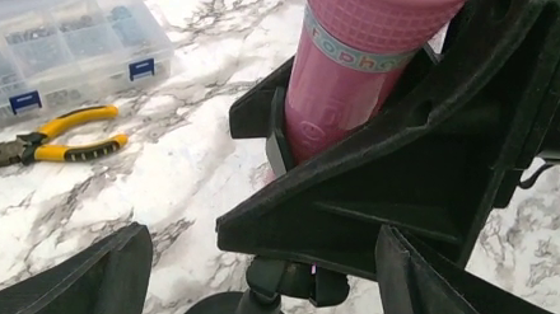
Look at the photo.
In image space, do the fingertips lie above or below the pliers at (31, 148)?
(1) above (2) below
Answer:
(2)
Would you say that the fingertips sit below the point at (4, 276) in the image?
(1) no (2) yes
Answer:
(1)
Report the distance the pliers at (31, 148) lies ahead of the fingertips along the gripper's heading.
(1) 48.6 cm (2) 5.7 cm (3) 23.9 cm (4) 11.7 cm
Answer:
(3)
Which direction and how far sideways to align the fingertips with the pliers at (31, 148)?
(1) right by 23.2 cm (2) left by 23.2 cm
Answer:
(2)
